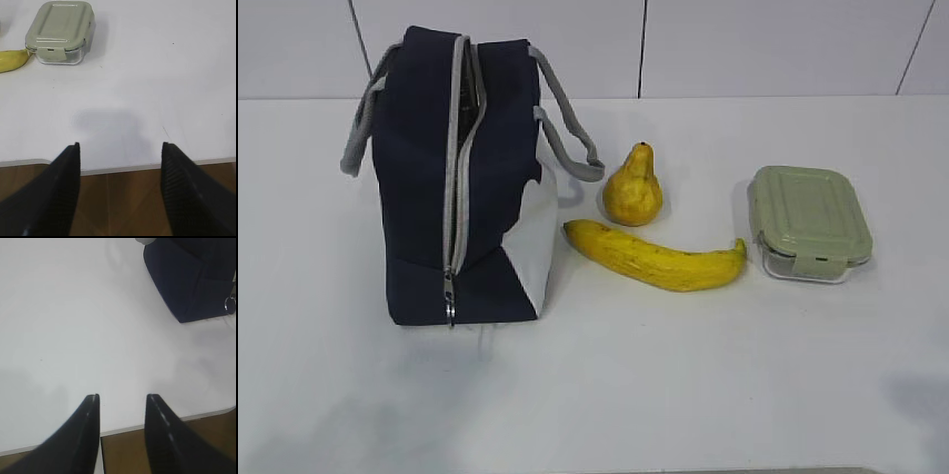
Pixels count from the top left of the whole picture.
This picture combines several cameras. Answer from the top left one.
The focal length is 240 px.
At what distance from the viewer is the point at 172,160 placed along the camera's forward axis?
10.0 cm

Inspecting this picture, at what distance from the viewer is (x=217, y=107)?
1.280 ft

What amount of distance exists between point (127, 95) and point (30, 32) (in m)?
0.20

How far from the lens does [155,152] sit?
0.35 meters

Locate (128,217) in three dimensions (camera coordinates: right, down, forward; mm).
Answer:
(50, 471, 1166)

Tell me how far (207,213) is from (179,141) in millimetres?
301

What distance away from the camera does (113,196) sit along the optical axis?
4.008 ft

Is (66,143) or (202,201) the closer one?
(202,201)

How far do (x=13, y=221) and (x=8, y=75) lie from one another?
43.3cm

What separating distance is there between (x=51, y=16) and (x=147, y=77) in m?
0.21

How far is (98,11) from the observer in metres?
0.55

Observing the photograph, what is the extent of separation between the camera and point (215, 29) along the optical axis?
0.50 meters

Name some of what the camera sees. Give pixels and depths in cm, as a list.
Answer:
- lunch box (59, 30): 41.6 cm

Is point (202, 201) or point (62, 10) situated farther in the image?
point (62, 10)

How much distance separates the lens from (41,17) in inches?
17.28

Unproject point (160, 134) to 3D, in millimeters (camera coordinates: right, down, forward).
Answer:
(64, 26, 366)

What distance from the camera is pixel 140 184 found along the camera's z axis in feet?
4.11

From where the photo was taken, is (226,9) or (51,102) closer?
(51,102)
